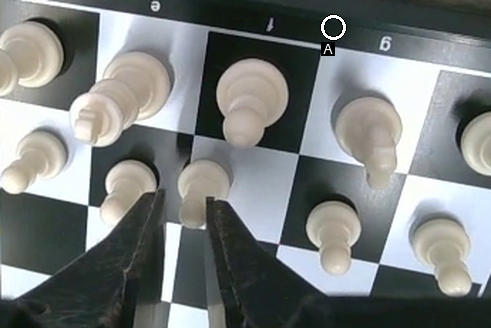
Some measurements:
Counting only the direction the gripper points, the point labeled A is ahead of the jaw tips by 0.037 m.
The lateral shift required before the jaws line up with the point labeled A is 0.040 m to the right.
